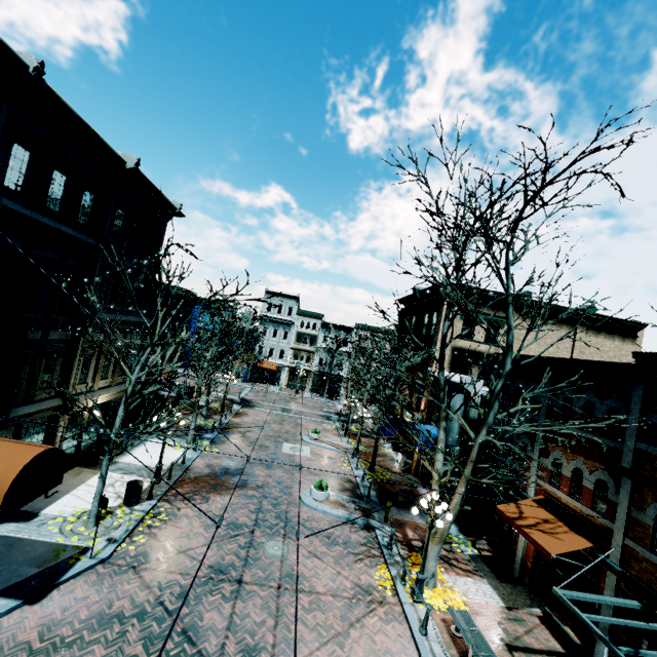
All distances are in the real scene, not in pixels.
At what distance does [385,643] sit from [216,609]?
5060 mm

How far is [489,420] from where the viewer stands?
11352 millimetres

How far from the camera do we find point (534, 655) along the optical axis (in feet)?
33.1

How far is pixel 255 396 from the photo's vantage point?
4006 cm

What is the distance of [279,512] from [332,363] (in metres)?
32.1

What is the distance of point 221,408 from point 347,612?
22.0 metres

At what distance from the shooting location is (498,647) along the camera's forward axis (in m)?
10.1

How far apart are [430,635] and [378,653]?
6.18 ft

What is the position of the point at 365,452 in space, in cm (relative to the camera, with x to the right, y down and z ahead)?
(304, 1004, 2666)

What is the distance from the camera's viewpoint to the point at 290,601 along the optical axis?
1045 cm

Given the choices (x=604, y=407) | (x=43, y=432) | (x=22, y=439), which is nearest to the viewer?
(x=604, y=407)

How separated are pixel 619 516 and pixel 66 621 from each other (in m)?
15.6

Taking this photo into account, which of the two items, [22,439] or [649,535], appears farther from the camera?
[22,439]

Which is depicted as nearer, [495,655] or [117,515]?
[495,655]

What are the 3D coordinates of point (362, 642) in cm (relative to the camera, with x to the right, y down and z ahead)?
(100, 908, 951)

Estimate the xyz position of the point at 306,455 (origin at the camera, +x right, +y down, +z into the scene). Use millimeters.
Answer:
(-1586, 9112, 23609)

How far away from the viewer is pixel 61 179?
12.0m

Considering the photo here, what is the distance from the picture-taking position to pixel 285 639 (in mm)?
9133

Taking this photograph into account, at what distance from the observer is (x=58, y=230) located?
11.8 metres

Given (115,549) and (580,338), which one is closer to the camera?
(115,549)

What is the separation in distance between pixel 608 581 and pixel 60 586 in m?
16.0

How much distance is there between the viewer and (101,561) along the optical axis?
10.4m

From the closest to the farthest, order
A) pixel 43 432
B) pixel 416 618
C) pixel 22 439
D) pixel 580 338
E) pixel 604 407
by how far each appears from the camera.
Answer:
pixel 416 618, pixel 604 407, pixel 22 439, pixel 43 432, pixel 580 338
